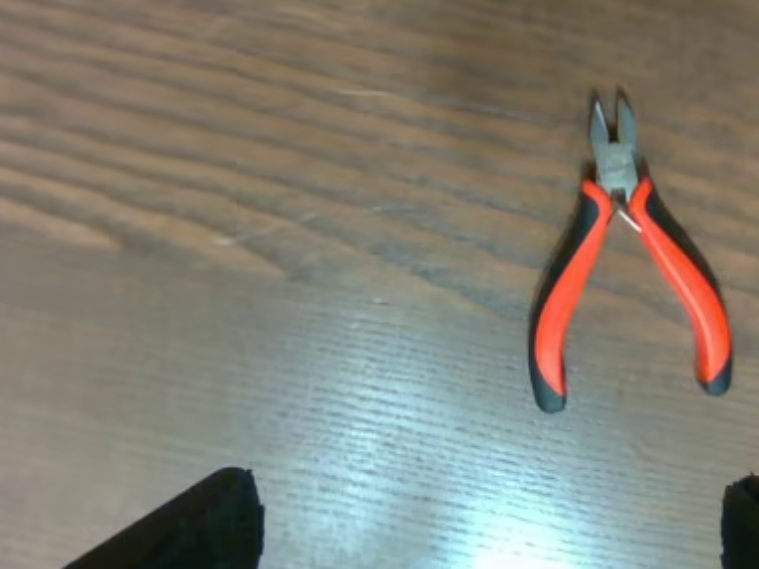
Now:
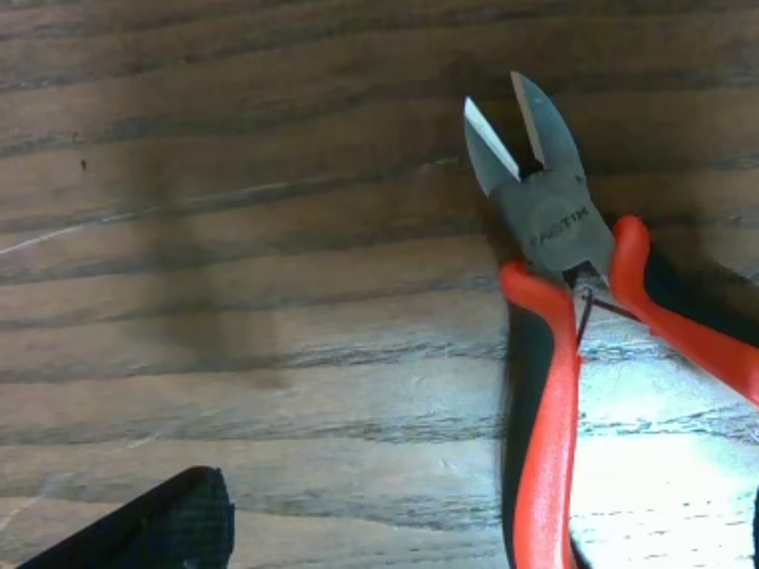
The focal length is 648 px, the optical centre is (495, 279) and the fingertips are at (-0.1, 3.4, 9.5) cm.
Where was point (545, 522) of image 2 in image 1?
[557, 321]
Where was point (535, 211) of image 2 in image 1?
[609, 157]
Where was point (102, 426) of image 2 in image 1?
[351, 195]
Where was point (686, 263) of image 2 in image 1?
[664, 208]
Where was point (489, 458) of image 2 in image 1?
[535, 280]
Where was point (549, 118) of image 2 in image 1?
[628, 120]
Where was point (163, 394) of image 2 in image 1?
[391, 190]
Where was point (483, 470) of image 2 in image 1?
[529, 286]
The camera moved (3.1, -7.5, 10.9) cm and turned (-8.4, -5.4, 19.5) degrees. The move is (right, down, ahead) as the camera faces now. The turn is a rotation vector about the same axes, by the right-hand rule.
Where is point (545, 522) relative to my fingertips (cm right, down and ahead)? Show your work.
Match in image 1: (557, 321)
Lens distortion: small
With the camera's turn undone = (557, 321) rotated by (8.4, 5.4, -19.5) degrees = (613, 193)
Disparity in y = 193 − 522 = -329 px
Pixels from centre = 193 − 279 = -86 px
Depth = (focal length × move down − pixels from centre × move ahead) / disparity = (648 × (-7.5) − (-86) × 10.9) / (-329) = (-4860 − (-937.4)) / (-329) = -3922.6 / (-329) = 11.9 cm
Right of the camera = (x − centre x) × depth / focal length = (545 − 495) × 11.9 / 648 = 0.9 cm
Down from the camera = (y − centre y) × depth / focal length = (522 − 279) × 11.9 / 648 = 4.5 cm
From the fingertips = (right, down, depth) − fingertips = (0.9, 4.5, 11.9) − (-0.1, 3.4, 9.5) = (1.0, 1.1, 2.4) cm
Between the fingers? no
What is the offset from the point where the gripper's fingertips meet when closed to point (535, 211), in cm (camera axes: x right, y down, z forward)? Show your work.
Match in image 1: (609, 157)
Lens distortion: small
With the camera's turn undone = (609, 157) rotated by (8.4, 5.4, -19.5) degrees = (611, 9)
Disparity in y = 9 − 211 = -202 px
Pixels from centre = 9 − 279 = -270 px
Depth = (focal length × move down − pixels from centre × move ahead) / disparity = (648 × (-7.5) − (-270) × 10.9) / (-202) = (-4860 − (-2943)) / (-202) = -1917 / (-202) = 9.5 cm
Right of the camera = (x − centre x) × depth / focal length = (535 − 495) × 9.5 / 648 = 0.6 cm
Down from the camera = (y − centre y) × depth / focal length = (211 − 279) × 9.5 / 648 = -1.0 cm
From the fingertips = (right, down, depth) − fingertips = (0.6, -1.0, 9.5) − (-0.1, 3.4, 9.5) = (0.7, -4.4, 0.0) cm
Between the fingers? no
